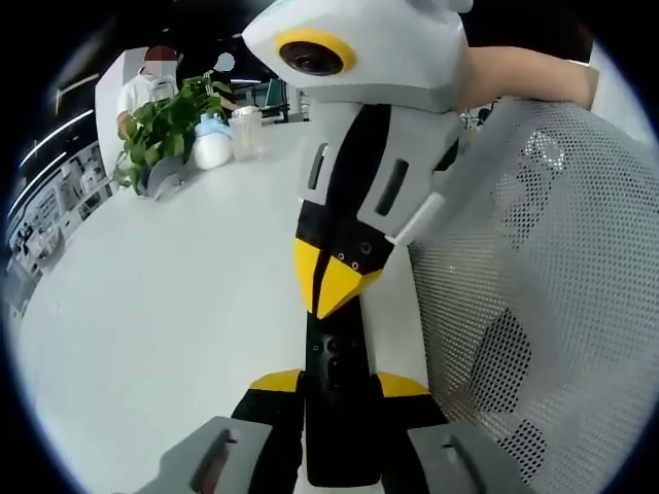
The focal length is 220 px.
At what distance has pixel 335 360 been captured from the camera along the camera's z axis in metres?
0.113

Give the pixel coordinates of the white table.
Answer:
(154, 298)

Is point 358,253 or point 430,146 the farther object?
point 358,253

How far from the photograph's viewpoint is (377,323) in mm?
156

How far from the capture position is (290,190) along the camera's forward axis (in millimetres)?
325

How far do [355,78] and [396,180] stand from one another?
48 millimetres

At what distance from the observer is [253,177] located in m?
0.381

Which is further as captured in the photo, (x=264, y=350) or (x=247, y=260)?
(x=247, y=260)

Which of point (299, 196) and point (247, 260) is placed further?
point (247, 260)

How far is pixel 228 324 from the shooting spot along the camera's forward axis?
0.150 m

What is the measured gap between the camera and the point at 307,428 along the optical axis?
8.2cm

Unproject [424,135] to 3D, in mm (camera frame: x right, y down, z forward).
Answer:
(34, -52, 72)

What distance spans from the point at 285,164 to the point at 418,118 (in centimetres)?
42.9

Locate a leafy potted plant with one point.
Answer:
(165, 129)

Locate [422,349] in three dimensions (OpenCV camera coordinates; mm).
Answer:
(58, 61, 139)

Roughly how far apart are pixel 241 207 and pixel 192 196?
0.161m

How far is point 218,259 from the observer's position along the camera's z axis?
0.205 m

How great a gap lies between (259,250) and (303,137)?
660mm

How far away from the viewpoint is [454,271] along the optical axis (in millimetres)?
161
